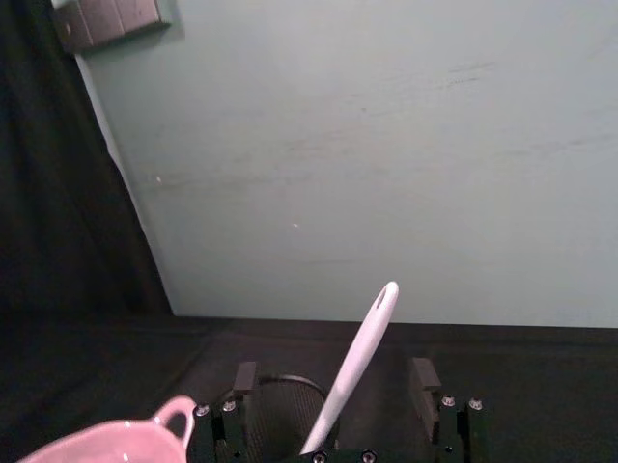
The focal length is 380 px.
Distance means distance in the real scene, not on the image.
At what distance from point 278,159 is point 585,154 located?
53.6 centimetres

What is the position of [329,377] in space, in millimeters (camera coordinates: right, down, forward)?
(23, 155, 405)

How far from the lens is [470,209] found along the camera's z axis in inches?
27.27

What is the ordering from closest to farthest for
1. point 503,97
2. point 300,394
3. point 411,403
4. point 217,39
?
point 300,394, point 411,403, point 503,97, point 217,39

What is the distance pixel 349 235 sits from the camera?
787 mm

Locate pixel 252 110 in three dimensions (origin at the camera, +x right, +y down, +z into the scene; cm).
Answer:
(-11.2, -24.5, 76.0)

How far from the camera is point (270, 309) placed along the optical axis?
3.030 feet

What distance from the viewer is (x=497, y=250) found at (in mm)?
704

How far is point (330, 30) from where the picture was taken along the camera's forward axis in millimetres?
659

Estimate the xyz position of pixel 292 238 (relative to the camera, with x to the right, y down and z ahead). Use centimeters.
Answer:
(-3.5, 1.3, 83.4)

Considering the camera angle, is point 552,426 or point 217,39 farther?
point 217,39

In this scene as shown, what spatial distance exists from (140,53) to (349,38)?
0.450 m

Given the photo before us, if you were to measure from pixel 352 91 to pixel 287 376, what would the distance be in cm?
56.1

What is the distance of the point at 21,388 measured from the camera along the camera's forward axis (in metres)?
0.492

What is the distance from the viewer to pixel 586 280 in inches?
26.54

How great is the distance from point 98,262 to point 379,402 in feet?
2.628

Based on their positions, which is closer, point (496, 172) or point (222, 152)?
point (496, 172)

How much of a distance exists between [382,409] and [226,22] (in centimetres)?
70.4

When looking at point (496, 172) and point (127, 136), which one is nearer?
point (496, 172)

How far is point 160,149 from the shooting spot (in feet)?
2.851

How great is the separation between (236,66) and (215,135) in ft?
0.485

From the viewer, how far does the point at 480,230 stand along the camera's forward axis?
700 millimetres

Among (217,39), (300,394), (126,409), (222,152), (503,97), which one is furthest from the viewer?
(222,152)
